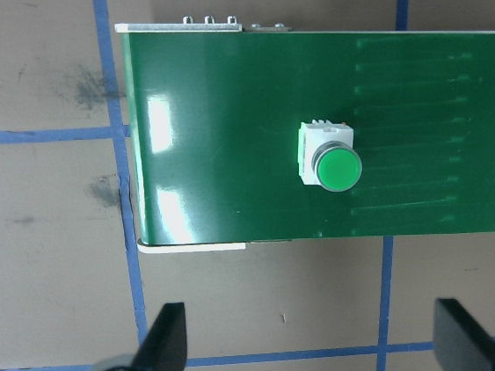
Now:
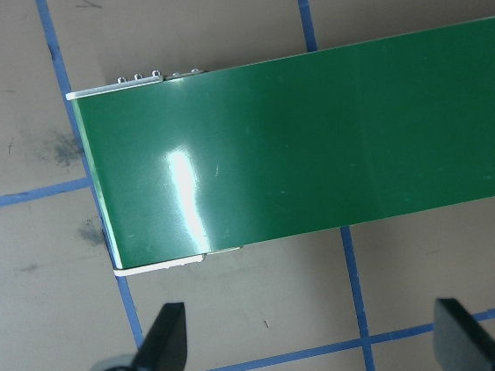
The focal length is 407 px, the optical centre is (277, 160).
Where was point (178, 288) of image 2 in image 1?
[194, 268]
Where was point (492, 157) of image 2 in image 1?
out of view
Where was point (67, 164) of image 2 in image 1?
[88, 108]
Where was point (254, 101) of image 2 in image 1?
[343, 76]
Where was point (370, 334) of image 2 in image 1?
[388, 343]
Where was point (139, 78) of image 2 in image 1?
[210, 22]
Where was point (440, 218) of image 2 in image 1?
[490, 235]
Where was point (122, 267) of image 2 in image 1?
[147, 243]
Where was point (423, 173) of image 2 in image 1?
out of view
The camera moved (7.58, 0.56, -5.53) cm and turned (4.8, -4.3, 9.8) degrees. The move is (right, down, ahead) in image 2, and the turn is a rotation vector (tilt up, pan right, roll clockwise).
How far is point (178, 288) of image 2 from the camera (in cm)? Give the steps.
In image 1: (194, 268)
Lens distortion: small
With the camera's turn undone = (194, 268) rotated by (-4.8, 4.3, -9.8) degrees = (246, 314)
Shift in x = 246 - 178 = 68 px
Pixels from centre = 246 - 277 = -31 px
Depth = (focal length * move right - pixels from centre * move ahead) / shift = (407 * 7.58 - (-31) * (-5.53)) / 68 = (3085.06 - 171.43) / 68 = 2913.63 / 68 = 42.8 cm
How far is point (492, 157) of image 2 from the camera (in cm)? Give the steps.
In image 1: out of view, so can't triangulate
Depth ≈ 34.7 cm
